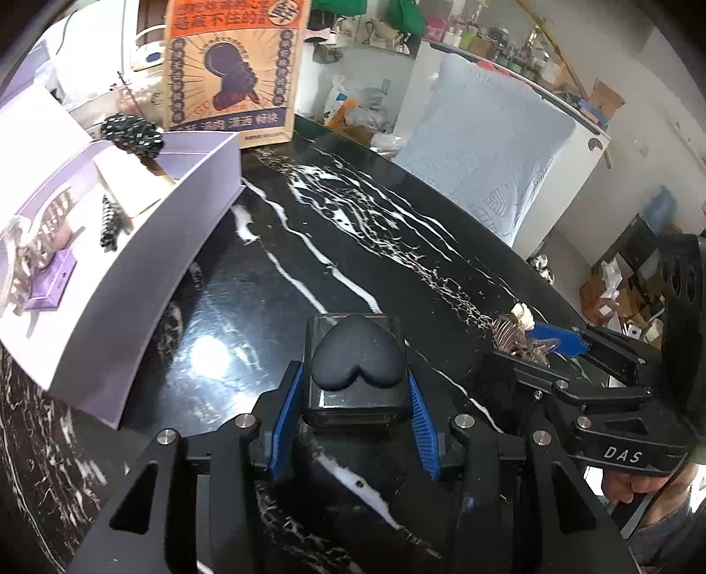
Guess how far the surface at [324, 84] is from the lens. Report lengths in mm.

Estimated at 1599 millimetres.

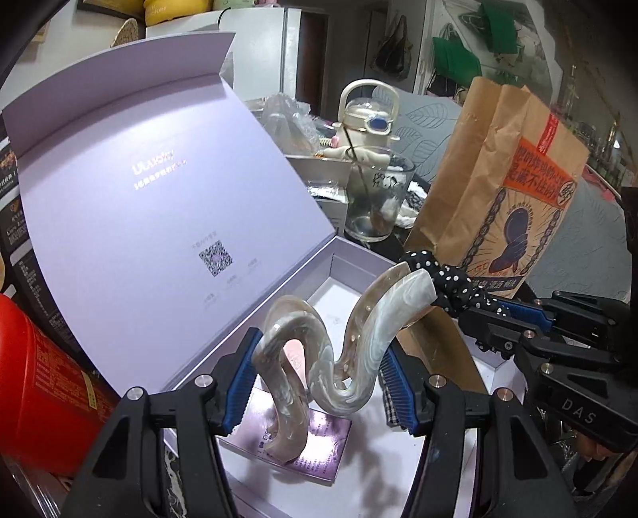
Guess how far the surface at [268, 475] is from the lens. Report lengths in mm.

Estimated at 129 millimetres.

